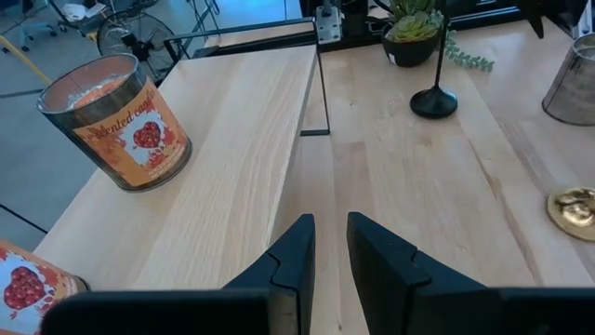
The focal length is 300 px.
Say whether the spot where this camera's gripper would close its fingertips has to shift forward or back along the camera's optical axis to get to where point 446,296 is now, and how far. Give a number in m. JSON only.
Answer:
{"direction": "back", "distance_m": 0.063}

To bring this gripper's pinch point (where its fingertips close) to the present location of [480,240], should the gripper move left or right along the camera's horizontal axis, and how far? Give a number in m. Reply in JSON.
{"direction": "right", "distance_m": 0.186}

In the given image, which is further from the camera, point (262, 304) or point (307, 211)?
point (307, 211)

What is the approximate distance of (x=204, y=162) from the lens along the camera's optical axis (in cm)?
27.0

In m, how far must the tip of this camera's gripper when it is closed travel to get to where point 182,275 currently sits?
0.136

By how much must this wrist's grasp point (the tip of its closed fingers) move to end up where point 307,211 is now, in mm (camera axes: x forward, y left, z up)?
(284, 1, -34)

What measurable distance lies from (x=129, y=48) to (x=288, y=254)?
2700 mm

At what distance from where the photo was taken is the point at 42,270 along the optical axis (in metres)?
0.172

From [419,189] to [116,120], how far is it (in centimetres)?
33.4

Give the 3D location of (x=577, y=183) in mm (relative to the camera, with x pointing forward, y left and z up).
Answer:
(345, -322, -15)

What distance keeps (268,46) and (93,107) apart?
22.10 inches

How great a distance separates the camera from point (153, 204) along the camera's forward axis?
0.813 ft

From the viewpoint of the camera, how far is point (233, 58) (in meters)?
0.391

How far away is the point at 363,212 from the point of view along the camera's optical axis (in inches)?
14.80

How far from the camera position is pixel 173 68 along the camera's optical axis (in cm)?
40.7

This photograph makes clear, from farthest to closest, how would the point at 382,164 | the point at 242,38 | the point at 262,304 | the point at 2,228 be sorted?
the point at 2,228
the point at 242,38
the point at 382,164
the point at 262,304

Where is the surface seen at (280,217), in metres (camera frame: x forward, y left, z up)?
(0.223, 0.015, -0.034)

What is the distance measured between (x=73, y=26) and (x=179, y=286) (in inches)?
195.35

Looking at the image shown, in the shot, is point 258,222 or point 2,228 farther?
point 2,228

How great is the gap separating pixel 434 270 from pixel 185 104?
0.332 meters

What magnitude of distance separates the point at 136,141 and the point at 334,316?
0.804 ft

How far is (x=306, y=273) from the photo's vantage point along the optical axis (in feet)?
0.225

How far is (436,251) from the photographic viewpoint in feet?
1.070

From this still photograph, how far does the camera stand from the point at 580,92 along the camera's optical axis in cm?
37.4

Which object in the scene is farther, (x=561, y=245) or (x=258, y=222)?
(x=561, y=245)

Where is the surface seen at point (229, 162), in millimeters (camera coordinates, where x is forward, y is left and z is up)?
(264, 62, 8)

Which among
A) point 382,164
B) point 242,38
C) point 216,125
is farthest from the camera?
point 242,38
